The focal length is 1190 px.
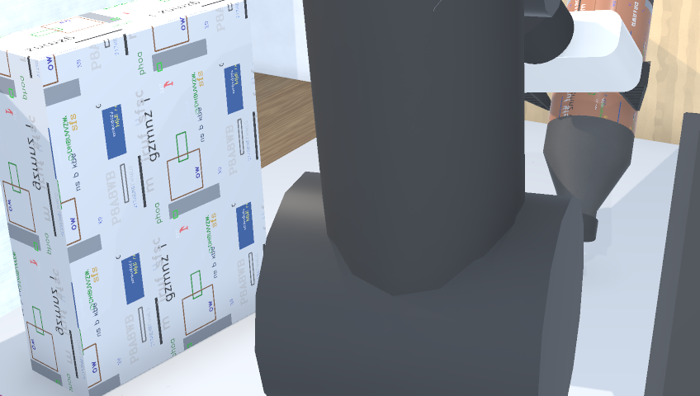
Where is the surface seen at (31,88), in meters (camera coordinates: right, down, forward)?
(-0.178, -0.061, 0.662)

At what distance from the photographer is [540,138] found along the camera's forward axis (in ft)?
3.69

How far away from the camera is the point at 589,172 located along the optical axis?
0.84 meters

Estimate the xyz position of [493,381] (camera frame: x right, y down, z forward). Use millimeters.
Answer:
(49, 63, 409)

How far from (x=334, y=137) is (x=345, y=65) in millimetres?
30

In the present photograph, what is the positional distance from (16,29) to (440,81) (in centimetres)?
98.7

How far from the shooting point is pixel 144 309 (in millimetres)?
751

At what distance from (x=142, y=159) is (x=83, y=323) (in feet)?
0.34

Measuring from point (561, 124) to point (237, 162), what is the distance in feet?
0.78

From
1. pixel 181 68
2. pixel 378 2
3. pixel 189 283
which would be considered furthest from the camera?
pixel 189 283

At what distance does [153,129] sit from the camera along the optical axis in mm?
722

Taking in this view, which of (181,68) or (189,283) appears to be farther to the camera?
(189,283)

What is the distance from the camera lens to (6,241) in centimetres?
131.5

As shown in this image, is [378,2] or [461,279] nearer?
[378,2]

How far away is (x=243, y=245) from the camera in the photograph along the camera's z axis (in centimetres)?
80.7

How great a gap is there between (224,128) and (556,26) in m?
0.22

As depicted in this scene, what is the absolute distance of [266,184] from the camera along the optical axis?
1047mm

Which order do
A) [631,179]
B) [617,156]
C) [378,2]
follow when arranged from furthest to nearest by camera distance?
[631,179], [617,156], [378,2]

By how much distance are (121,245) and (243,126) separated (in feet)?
0.39

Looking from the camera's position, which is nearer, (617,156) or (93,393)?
(93,393)

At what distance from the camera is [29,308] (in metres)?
0.75

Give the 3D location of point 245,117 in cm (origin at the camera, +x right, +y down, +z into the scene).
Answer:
(-6.9, -5.3, 78.0)

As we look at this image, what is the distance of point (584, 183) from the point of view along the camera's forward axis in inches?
33.04
